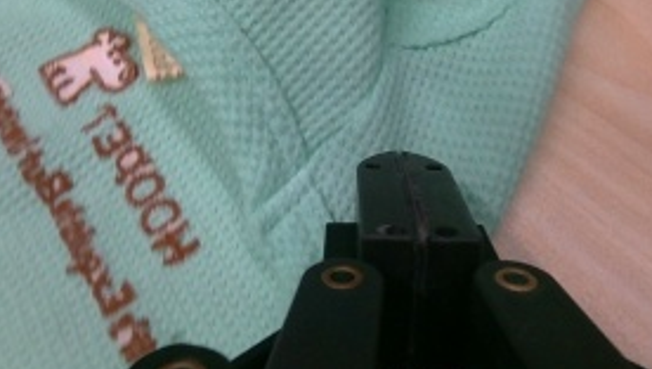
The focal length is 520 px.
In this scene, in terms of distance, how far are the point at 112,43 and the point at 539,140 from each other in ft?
0.364

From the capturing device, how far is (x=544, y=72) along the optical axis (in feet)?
0.347

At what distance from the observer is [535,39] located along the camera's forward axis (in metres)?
0.104

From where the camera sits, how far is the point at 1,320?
0.383ft

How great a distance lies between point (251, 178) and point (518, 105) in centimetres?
5.2

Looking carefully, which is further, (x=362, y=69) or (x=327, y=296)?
(x=362, y=69)

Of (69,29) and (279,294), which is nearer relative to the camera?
(279,294)

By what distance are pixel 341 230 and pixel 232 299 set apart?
0.108 ft

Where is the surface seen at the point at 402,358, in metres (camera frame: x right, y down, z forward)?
(0.011, 0.025, 0.076)

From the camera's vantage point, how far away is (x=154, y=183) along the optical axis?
12.4 cm

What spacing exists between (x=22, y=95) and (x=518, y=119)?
12.4cm

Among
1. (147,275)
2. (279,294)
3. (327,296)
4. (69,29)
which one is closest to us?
(327,296)

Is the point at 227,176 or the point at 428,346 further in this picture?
the point at 227,176

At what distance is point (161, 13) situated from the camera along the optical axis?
3.88 inches

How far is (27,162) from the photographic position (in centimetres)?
12.9

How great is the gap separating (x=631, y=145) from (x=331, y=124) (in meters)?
0.072

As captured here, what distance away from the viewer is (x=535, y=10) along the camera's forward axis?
4.26 inches

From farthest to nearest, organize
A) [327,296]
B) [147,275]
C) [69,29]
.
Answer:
[69,29] → [147,275] → [327,296]

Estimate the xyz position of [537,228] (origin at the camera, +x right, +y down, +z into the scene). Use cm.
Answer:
(4.6, 1.0, 11.1)

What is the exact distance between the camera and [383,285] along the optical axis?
6.7 cm

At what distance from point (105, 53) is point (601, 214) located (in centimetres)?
12.9

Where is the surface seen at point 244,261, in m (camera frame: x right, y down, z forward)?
(-0.016, 0.015, 0.103)

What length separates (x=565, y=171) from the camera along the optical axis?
115 millimetres
